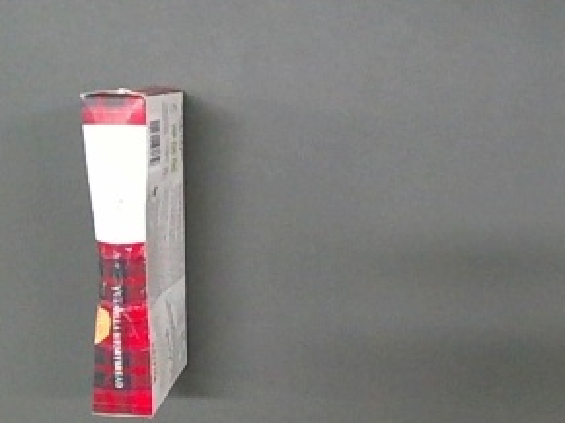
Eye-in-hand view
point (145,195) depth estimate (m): 0.46
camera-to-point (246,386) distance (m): 0.57
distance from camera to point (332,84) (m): 0.53
